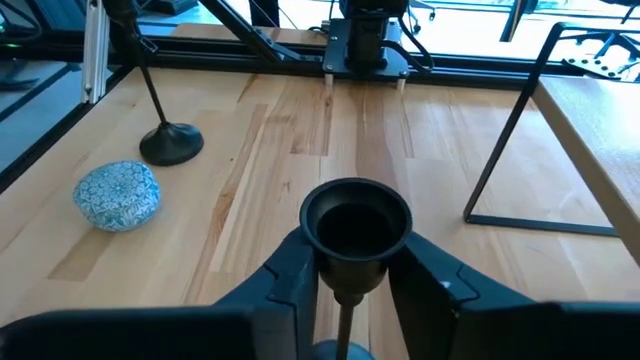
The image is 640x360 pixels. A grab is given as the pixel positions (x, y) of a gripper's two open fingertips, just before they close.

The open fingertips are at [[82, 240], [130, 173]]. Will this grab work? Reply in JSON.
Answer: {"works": true}

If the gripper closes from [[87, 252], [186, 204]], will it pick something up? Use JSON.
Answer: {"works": false, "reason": "slips"}

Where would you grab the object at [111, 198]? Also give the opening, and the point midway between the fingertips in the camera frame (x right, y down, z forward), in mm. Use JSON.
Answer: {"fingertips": [[76, 229], [170, 183]], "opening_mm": 84, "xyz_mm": [-183, 22, 295]}

